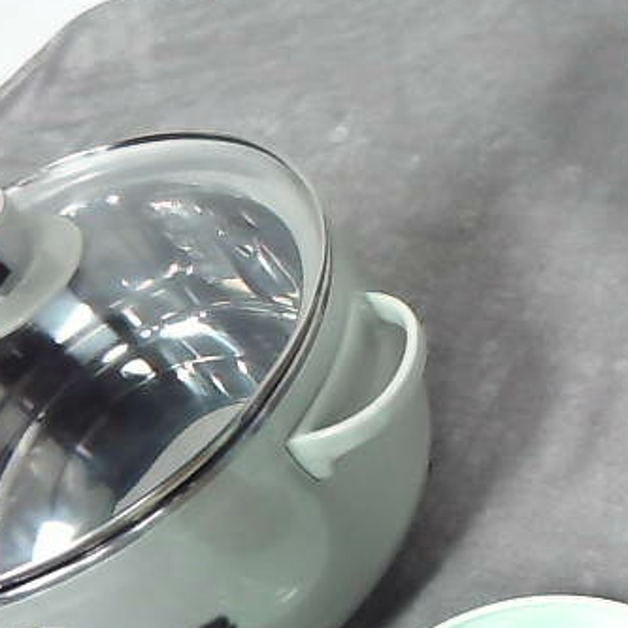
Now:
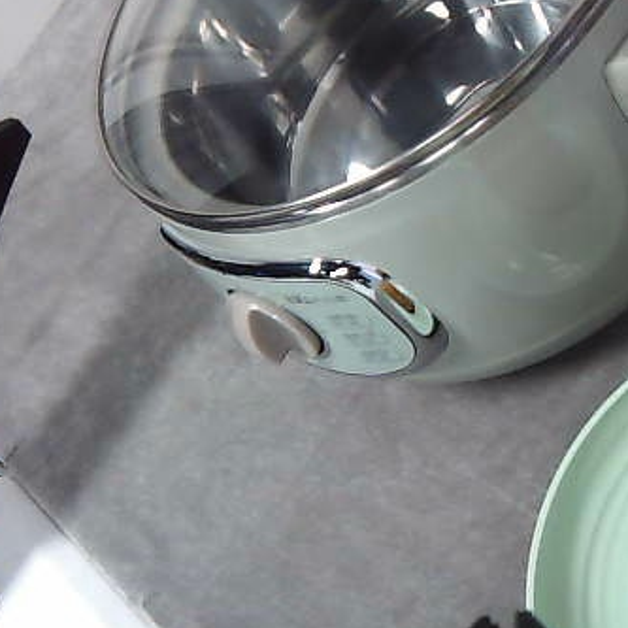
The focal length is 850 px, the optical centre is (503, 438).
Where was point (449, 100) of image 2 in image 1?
[158, 444]
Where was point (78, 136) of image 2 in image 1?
out of view
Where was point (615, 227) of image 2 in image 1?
[317, 563]
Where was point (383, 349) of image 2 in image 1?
out of view
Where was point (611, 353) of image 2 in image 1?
out of view
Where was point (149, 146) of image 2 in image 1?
out of view
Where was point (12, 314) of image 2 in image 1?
out of view
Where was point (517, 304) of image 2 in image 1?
out of view
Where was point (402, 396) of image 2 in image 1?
out of view
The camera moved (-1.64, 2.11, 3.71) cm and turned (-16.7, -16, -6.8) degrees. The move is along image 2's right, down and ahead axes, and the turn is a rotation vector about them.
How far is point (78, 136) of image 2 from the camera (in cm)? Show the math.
In image 1: out of view, so can't triangulate
Estimated depth: about 62.1 cm
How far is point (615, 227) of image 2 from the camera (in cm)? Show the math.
In image 1: (317, 563)
Lens distortion: small
With the camera's turn undone = (317, 563) rotated by (16.7, 16, 6.8) degrees = (560, 304)
Shift in y = 304 - 227 = 77 px
Pixels from centre = 304 - 438 = -134 px
Depth = (focal length * move down - pixels from centre * move ahead) / shift = (850 * 2.11 - (-134) * 3.71) / 77 = (1793.5 - (-497.14)) / 77 = 2290.64 / 77 = 29.7 cm
